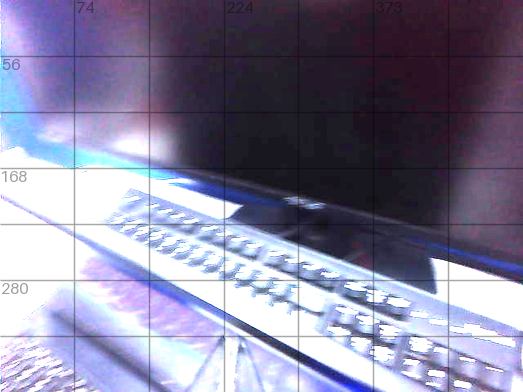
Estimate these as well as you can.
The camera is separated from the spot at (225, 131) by thirty-one centimetres.
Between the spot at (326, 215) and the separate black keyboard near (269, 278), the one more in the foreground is the spot at (326, 215).
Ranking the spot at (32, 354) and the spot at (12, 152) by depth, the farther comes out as the spot at (12, 152).
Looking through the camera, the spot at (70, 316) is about thirty-seven centimetres away.
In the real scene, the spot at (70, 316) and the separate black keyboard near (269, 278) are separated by twenty centimetres, point to point.
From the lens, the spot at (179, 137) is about thirty-four centimetres away.
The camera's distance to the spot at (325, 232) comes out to thirty-nine centimetres.
